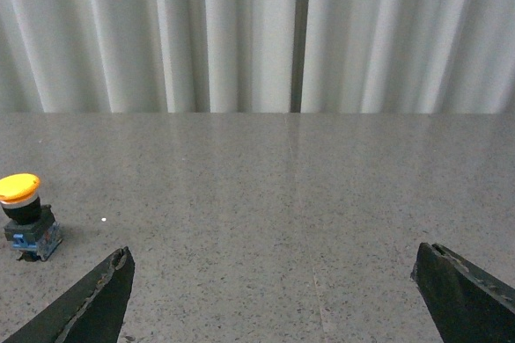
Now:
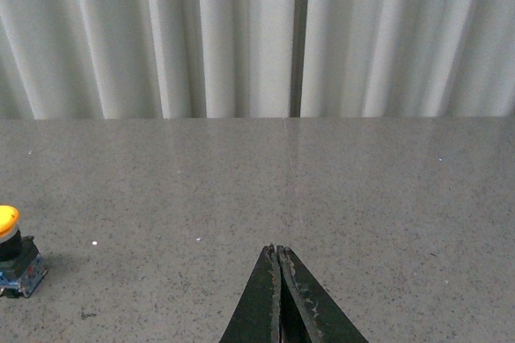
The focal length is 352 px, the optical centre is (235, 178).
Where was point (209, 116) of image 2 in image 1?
[212, 111]
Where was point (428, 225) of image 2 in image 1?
[421, 207]
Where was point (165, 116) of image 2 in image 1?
[169, 111]
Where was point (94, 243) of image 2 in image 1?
[103, 219]
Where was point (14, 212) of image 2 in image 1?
[35, 179]
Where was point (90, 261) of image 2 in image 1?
[99, 235]
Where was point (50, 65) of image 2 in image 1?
[60, 60]
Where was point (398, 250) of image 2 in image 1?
[392, 227]
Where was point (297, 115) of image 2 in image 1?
[297, 111]
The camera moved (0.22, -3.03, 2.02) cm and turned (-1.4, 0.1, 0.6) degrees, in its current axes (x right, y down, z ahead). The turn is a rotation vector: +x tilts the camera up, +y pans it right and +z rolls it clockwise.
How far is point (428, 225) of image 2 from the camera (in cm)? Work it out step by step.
In image 1: (421, 207)
Lens distortion: small
With the camera's turn undone = (421, 207) rotated by (1.4, -0.1, -0.6) degrees = (420, 196)
Shift in y = 196 - 225 = -29 px
Pixels from centre = 196 - 178 = 18 px
Depth = (focal length · move down - pixels from centre · move ahead) / shift = (352 · (-3.03) - 18 · 2.02) / (-29) = (-1066.56 - 36.36) / (-29) = -1102.92 / (-29) = 38.0 cm
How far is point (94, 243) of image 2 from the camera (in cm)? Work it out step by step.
In image 1: (103, 219)
Lens distortion: small
With the camera's turn undone = (103, 219) rotated by (1.4, -0.1, -0.6) degrees = (103, 212)
Shift in y = 212 - 243 = -31 px
Pixels from centre = 212 - 178 = 34 px
Depth = (focal length · move down - pixels from centre · move ahead) / shift = (352 · (-3.03) - 34 · 2.02) / (-31) = (-1066.56 - 68.68) / (-31) = -1135.24 / (-31) = 36.6 cm
